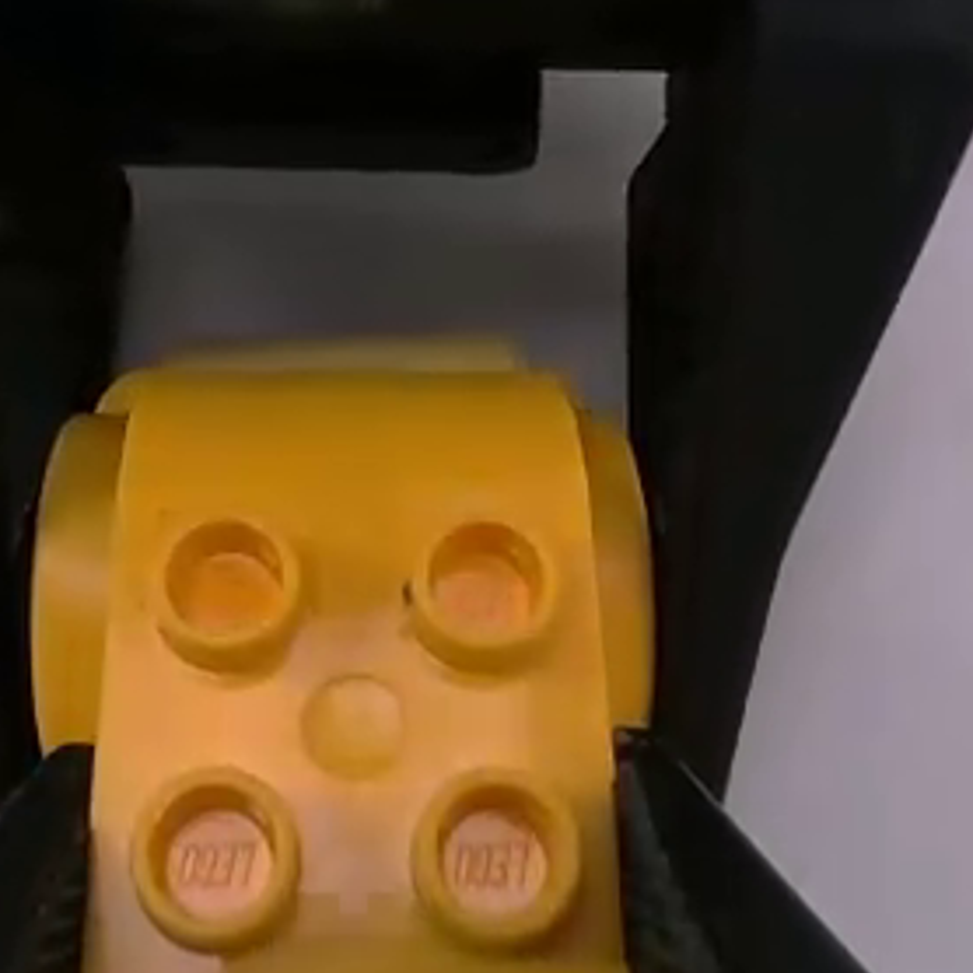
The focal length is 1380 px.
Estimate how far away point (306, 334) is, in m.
0.168
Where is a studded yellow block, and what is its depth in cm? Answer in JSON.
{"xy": [355, 841], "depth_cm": 8.1}
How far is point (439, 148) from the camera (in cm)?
15.5
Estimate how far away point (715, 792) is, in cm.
12.5
